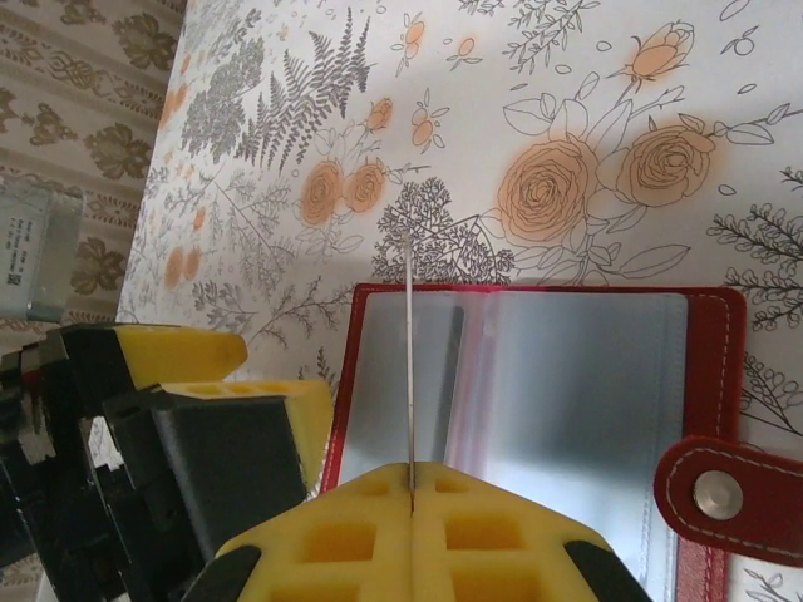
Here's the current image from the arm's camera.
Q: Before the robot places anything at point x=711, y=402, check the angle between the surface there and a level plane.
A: 1 degree
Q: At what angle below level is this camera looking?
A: 44 degrees
